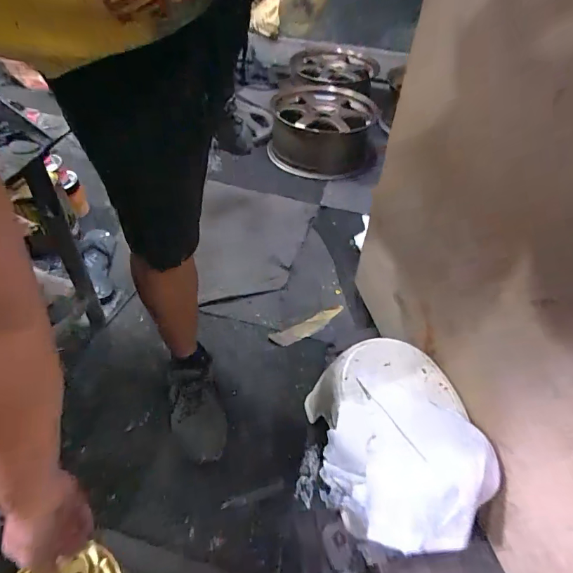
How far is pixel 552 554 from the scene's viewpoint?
64.6cm

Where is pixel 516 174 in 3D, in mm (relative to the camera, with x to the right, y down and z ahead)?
(348, -170, 641)

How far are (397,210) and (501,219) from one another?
0.30m

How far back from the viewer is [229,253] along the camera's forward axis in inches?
52.82

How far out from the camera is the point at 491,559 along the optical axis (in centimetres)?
80.7

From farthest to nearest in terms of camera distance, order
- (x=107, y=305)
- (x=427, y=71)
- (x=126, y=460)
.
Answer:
1. (x=107, y=305)
2. (x=126, y=460)
3. (x=427, y=71)

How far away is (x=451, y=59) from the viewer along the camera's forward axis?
0.69 meters

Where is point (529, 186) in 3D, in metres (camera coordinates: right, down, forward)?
(0.357, -0.148, 0.623)

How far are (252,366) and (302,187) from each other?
901mm

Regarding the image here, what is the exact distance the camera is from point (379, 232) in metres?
1.04

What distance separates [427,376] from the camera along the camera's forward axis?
0.82 m

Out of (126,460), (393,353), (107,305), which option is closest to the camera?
(393,353)

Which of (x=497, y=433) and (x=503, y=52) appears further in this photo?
(x=497, y=433)

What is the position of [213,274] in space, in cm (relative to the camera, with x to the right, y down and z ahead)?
(-22.7, -3.8, 126.0)

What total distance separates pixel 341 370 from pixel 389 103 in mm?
1767

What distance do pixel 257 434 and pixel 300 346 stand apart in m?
0.27

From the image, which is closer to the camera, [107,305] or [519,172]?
[519,172]

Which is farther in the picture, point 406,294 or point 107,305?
point 107,305

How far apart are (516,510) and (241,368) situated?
65.4cm

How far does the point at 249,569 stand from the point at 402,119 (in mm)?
935

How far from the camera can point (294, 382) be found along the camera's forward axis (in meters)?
1.07

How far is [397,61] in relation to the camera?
2.12 m

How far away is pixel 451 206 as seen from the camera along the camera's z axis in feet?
2.62
